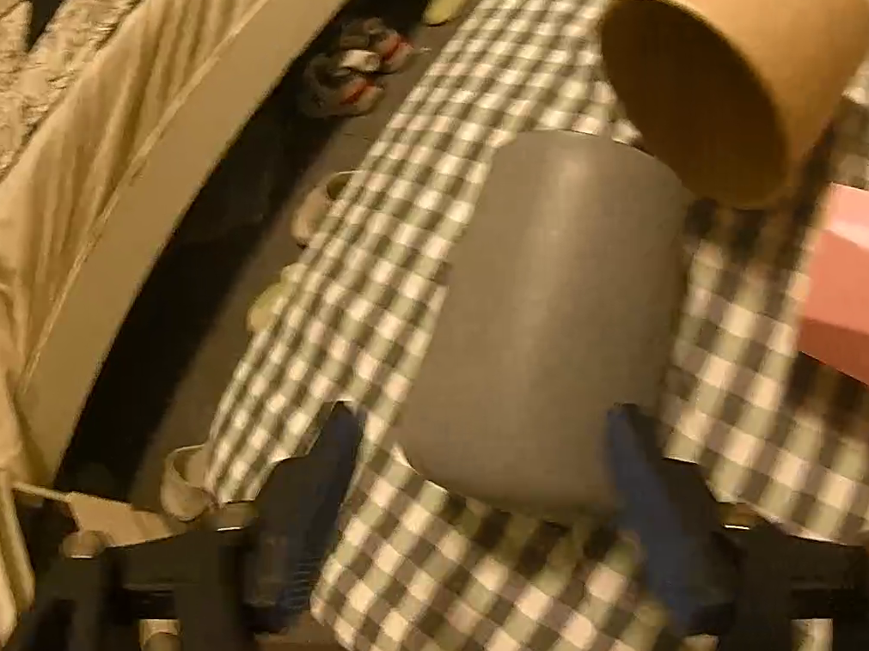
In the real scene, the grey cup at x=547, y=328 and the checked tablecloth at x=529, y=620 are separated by 10.3 cm, point to point.
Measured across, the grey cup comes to 6.3 cm.
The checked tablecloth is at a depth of 14.7 cm.
